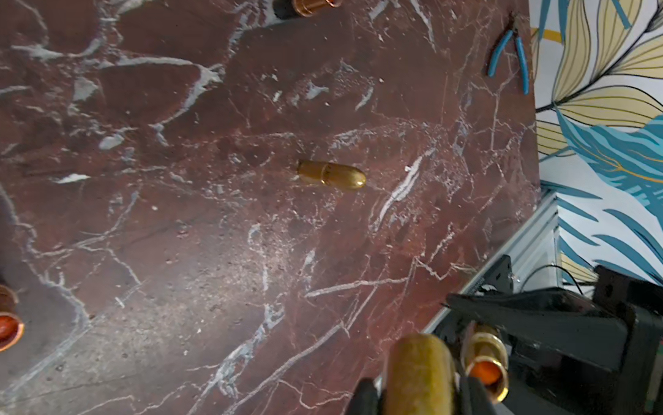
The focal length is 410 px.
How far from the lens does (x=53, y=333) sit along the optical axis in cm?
28.9

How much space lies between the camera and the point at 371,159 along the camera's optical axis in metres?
0.428

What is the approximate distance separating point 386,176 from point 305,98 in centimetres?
12.8

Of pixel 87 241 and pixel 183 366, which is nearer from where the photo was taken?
pixel 87 241

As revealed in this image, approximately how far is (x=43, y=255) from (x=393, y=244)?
30.2cm

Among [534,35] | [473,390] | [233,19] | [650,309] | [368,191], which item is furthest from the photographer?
[534,35]

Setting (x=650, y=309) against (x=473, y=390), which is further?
(x=650, y=309)

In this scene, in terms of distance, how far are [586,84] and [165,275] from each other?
677 mm

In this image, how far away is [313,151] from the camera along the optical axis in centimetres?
38.2

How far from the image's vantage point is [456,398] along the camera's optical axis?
3.39 inches

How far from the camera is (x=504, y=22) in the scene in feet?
1.833

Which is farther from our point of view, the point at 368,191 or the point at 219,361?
the point at 368,191

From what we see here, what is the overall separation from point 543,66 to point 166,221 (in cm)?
66.4

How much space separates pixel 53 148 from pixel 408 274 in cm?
35.0

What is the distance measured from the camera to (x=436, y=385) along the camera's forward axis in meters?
0.086

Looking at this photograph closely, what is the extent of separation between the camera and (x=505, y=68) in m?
0.580

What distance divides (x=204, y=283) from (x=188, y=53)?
15.6cm

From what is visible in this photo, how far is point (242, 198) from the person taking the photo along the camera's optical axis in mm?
348

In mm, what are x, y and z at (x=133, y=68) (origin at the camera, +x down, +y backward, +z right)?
(-85, -286, -122)

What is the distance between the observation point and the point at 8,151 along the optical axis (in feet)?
0.853

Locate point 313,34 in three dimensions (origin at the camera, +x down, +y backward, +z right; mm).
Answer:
(-144, -361, -14)

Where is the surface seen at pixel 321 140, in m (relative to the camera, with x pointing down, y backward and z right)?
(-0.059, -0.386, -0.006)

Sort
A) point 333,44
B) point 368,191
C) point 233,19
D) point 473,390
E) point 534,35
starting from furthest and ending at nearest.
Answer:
point 534,35, point 368,191, point 333,44, point 233,19, point 473,390
